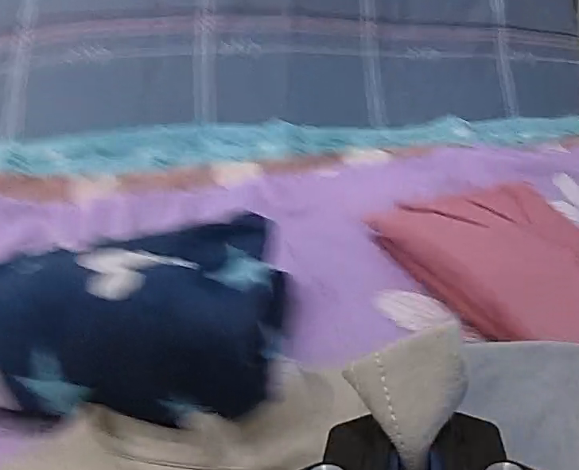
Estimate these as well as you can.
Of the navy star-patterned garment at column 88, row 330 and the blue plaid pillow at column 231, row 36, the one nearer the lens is the navy star-patterned garment.
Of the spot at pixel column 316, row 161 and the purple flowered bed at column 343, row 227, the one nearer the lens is the purple flowered bed at column 343, row 227.
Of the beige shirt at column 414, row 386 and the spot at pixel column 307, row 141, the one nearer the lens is the beige shirt at column 414, row 386.
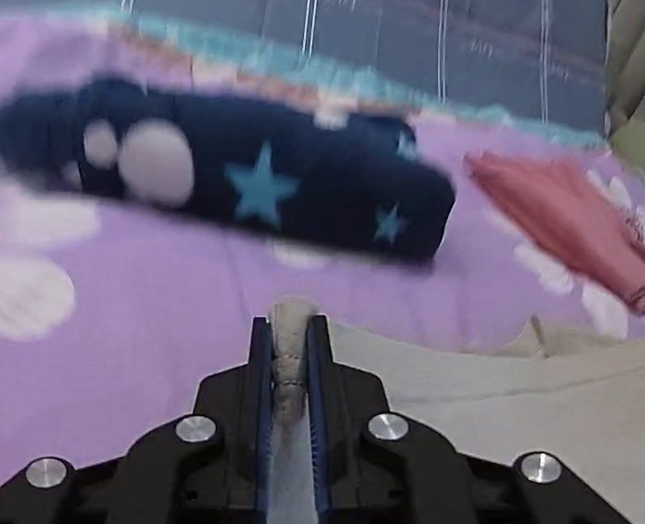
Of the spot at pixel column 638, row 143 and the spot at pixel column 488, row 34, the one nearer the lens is the spot at pixel column 488, row 34.
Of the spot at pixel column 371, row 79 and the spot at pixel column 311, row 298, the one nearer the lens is the spot at pixel column 311, row 298.
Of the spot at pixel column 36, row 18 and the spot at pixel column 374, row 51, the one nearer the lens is the spot at pixel column 36, row 18.
